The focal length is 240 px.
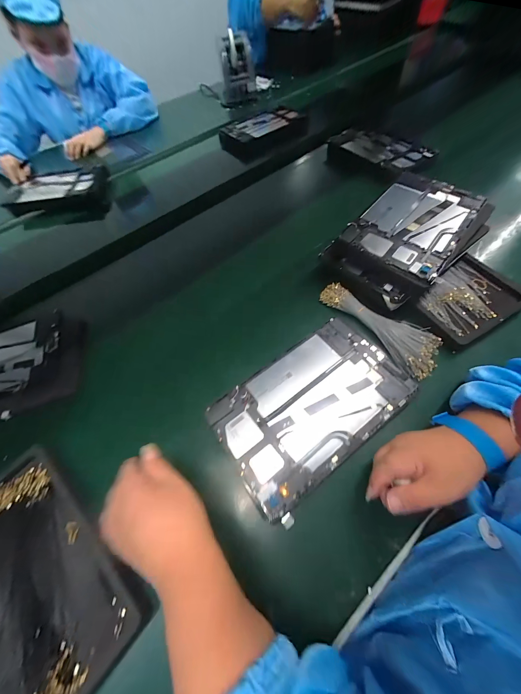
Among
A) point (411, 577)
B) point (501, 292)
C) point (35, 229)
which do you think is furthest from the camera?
point (35, 229)

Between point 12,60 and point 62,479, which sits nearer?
point 62,479

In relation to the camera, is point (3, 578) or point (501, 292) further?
point (501, 292)

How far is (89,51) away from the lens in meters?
0.808

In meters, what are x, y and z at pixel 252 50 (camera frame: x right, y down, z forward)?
(-0.028, -0.992, 0.811)

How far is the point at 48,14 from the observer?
0.686 metres

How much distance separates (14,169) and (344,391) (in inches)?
40.96

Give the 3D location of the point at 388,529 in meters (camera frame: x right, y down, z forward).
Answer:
(0.142, 0.204, 0.271)

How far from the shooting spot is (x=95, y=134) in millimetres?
828

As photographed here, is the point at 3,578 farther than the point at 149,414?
No

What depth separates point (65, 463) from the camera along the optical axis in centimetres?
32.5

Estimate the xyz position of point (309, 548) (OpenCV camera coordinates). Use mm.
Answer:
(55, 227, 274)

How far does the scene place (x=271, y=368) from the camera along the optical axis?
338 millimetres

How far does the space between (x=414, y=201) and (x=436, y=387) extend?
1.023 ft

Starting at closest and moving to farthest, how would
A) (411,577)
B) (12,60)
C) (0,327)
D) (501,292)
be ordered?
(411,577) < (501,292) < (0,327) < (12,60)

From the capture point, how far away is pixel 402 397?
0.305 m

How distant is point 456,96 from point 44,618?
58.53 inches

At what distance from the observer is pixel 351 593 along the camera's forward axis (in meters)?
0.243

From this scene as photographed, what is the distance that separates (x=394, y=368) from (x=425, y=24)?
1.678 meters

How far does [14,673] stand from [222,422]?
10.91 inches

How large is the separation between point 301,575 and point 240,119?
1.121 metres

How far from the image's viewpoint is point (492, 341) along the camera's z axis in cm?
35.4

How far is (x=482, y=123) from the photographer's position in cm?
65.8
